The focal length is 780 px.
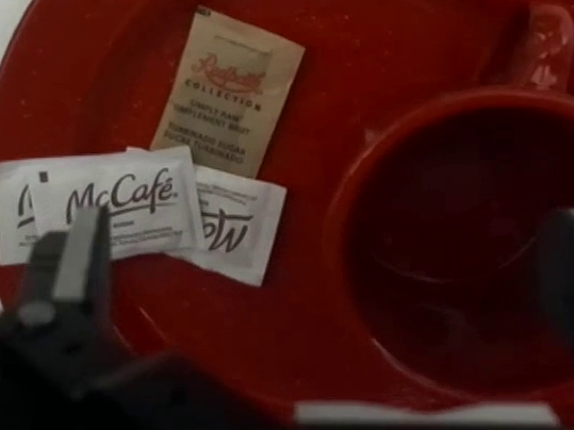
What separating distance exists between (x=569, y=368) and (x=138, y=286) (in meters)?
0.163

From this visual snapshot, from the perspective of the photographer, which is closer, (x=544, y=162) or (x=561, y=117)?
(x=561, y=117)

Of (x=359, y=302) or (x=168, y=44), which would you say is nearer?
(x=359, y=302)

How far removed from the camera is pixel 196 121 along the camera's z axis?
0.300 metres

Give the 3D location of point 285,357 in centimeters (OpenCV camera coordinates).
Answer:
(-0.1, 5.8, 32.7)

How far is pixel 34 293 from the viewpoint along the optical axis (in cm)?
12.3

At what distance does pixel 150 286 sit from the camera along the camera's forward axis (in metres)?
0.322

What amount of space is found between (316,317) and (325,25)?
4.55 inches

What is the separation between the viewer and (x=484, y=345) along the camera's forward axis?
26.6 centimetres

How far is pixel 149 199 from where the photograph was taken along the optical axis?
0.303m

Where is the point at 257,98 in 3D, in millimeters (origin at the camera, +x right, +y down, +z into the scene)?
(-11, -44, 295)

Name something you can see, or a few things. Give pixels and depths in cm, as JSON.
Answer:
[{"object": "white packets", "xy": [129, 198], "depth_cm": 30.2}, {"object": "orange cup", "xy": [472, 227], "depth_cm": 30.3}]

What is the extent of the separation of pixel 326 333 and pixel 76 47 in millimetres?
150

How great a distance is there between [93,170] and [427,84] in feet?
0.427

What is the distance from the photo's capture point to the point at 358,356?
325 mm

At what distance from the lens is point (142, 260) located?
31.9cm

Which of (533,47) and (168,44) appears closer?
(533,47)

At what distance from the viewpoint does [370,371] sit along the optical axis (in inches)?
12.84
